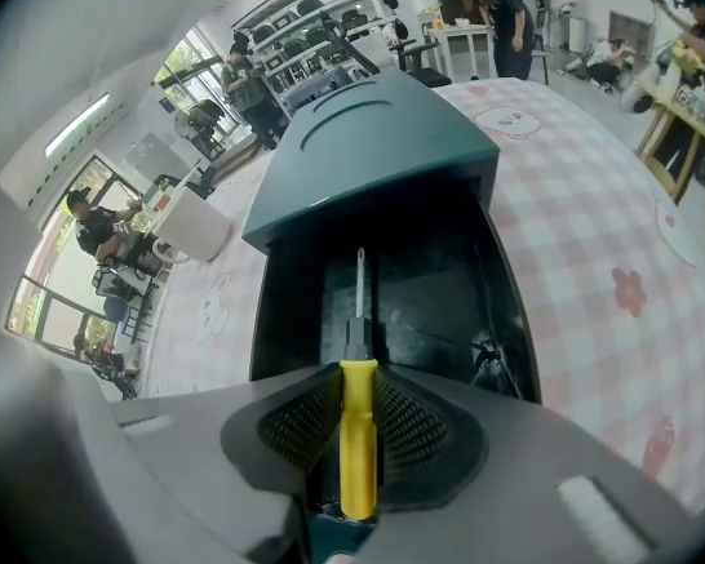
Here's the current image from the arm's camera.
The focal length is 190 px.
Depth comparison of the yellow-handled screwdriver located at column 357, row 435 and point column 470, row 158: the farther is the yellow-handled screwdriver located at column 357, row 435.
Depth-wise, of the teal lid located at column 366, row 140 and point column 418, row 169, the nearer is point column 418, row 169.
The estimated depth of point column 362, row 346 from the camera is 10 centimetres.
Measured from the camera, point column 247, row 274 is 21 centimetres away.
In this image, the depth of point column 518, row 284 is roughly 10 centimetres.
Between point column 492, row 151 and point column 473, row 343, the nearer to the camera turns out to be point column 492, row 151.
